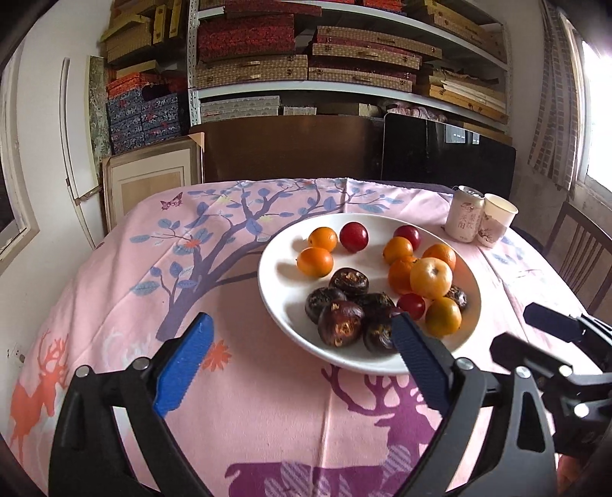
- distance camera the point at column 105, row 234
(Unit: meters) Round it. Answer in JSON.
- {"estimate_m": 1.06}
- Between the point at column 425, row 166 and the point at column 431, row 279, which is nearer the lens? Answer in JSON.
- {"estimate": "point at column 431, row 279"}
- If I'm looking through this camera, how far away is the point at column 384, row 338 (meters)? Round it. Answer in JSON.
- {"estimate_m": 0.17}
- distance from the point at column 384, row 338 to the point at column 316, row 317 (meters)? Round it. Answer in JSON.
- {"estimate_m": 0.06}
